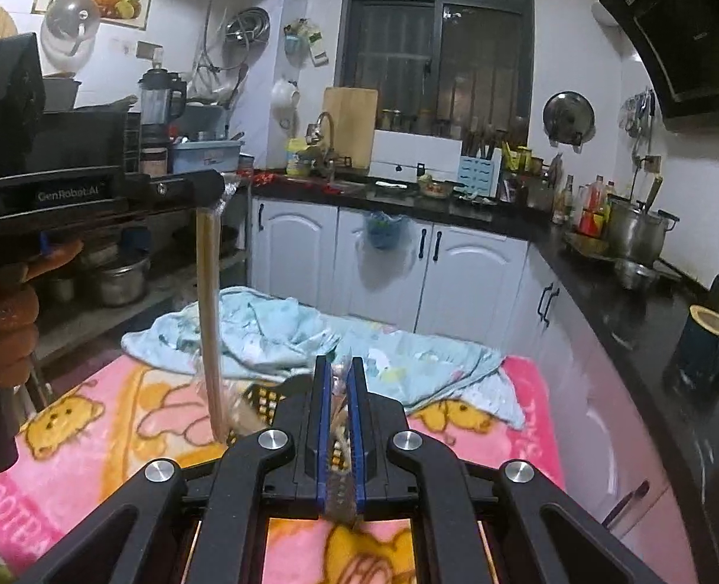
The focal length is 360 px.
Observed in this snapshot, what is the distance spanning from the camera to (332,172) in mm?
1893

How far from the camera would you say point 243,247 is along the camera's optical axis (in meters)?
1.69

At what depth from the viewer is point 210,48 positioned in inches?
56.28

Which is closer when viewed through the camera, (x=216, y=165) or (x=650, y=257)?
(x=650, y=257)

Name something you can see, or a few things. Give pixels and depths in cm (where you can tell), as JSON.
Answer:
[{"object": "crinkled transparent packet", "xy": [342, 459]}, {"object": "blanket", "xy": [117, 423], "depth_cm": 44.2}]

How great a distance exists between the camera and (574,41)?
4.525 feet

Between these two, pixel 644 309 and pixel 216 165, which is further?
pixel 216 165

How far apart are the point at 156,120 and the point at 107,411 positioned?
1.01 m

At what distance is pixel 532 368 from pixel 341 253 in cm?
104.6

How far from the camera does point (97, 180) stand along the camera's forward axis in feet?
0.36

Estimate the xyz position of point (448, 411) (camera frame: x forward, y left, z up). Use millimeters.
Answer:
(585, -153, -204)

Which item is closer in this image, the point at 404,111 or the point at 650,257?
the point at 650,257

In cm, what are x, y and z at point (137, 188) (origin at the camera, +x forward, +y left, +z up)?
(13.1, 9.5, 4.4)

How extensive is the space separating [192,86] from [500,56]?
1681 mm

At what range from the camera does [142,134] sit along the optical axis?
960 mm

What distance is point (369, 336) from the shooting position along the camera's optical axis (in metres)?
0.78

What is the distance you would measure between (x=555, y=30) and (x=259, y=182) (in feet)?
6.01

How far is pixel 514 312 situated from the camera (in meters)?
1.45
